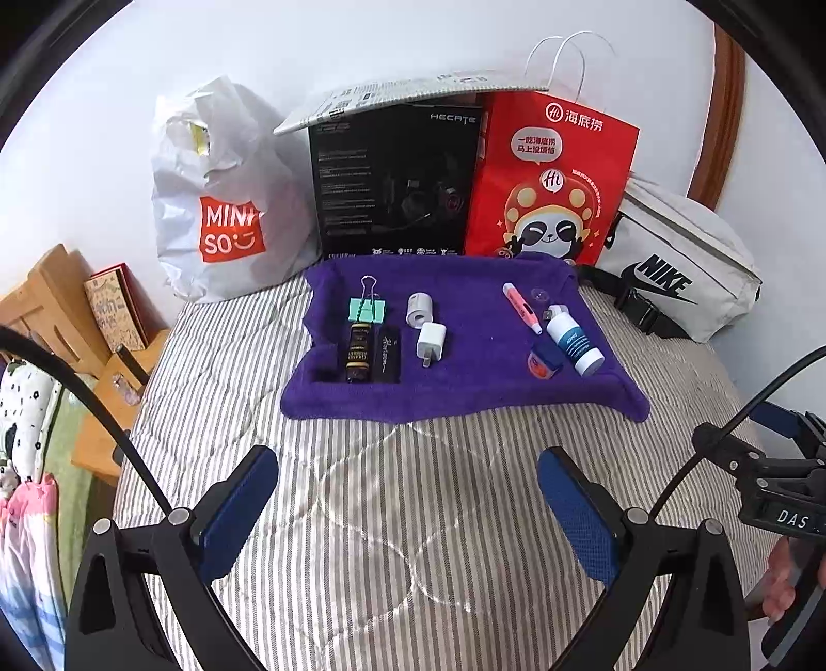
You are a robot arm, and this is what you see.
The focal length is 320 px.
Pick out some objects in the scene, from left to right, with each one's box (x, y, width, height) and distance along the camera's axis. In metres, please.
1. white plastic bag: [152, 77, 166, 226], 0.298 m
2. purple cloth: [281, 255, 368, 168], 0.335 m
3. black headphone box: [309, 101, 173, 157], 0.359 m
4. green binder clip: [348, 275, 37, 49], 0.367 m
5. black lighter: [372, 324, 29, 59], 0.322 m
6. white tape roll: [406, 293, 27, 36], 0.350 m
7. white charger: [416, 322, 31, 46], 0.321 m
8. red paper bag: [465, 92, 174, 173], 0.344 m
9. pink pen: [502, 282, 41, 52], 0.368 m
10. white blue bottle: [547, 311, 58, 66], 0.303 m

